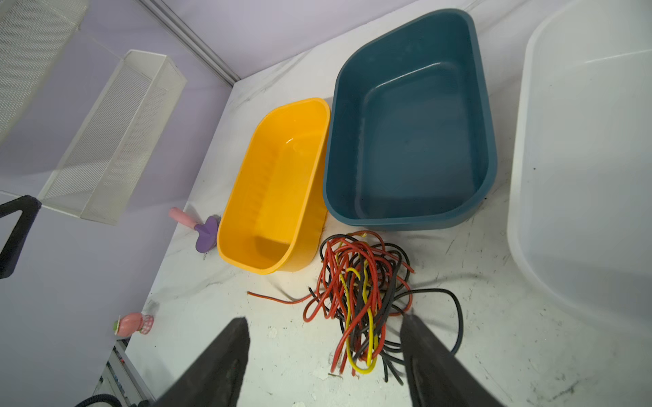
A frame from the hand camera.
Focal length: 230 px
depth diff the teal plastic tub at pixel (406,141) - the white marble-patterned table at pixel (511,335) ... 11.3 cm.
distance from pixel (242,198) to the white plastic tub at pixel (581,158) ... 40.4 cm.
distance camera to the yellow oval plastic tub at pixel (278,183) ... 41.0 cm.
